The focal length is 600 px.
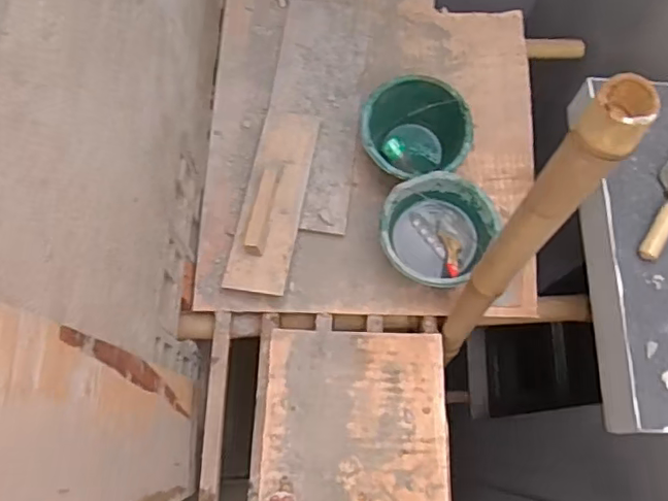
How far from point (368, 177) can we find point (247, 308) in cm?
47.0

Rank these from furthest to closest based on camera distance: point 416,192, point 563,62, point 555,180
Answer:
point 563,62, point 416,192, point 555,180

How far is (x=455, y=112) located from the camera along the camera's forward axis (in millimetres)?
1421

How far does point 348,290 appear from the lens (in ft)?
4.889

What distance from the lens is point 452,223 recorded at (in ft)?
4.649

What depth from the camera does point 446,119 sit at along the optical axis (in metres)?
1.445

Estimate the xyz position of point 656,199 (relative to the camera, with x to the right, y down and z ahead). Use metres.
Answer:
(0.617, -0.098, 1.126)

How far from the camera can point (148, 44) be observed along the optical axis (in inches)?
39.22

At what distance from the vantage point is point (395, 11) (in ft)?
5.798

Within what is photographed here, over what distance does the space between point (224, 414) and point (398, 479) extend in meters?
0.415

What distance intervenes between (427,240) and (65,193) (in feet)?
3.010

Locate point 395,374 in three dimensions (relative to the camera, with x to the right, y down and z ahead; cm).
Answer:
(14.6, 29.0, 142.4)

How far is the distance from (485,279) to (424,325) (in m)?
0.441

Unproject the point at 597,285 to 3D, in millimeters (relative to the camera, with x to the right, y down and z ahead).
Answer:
(518, 67, 1168)

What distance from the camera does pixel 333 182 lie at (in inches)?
60.44

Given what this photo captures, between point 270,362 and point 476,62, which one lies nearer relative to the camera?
point 270,362

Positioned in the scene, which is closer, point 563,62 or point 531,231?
point 531,231

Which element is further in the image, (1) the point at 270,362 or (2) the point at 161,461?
(1) the point at 270,362

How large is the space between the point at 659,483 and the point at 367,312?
2.717 feet

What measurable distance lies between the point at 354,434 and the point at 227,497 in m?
0.309

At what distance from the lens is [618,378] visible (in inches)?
43.06

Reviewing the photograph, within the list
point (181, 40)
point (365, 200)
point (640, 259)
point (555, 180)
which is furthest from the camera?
point (365, 200)

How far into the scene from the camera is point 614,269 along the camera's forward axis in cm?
110.7
